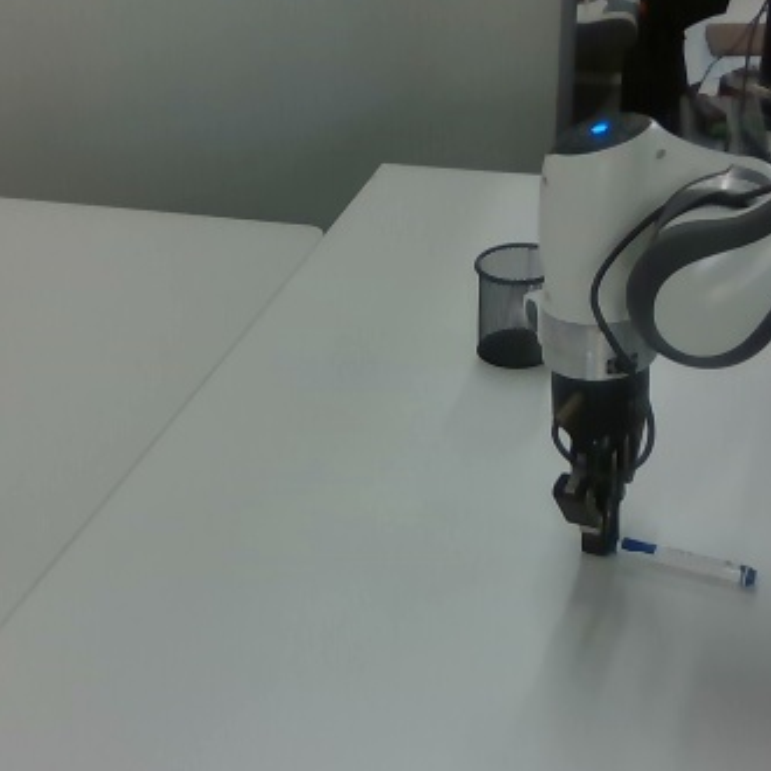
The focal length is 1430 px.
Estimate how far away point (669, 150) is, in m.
0.972
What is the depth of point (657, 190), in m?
0.984
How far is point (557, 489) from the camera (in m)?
1.110
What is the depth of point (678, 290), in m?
0.907
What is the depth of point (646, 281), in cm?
92.6
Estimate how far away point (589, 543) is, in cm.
118.0
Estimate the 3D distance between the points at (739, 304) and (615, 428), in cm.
20.4
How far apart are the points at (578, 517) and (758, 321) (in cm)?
27.6
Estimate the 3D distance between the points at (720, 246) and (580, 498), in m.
0.261
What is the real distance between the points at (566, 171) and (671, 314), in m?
0.138
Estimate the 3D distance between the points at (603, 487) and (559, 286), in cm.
18.8
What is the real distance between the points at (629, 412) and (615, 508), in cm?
12.0
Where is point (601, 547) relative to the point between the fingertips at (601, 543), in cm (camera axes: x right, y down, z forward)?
-0.4, 0.4, -1.9
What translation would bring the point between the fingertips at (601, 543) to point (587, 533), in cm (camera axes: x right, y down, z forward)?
-1.7, -0.8, -2.7
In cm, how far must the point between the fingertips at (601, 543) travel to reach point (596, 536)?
3.4
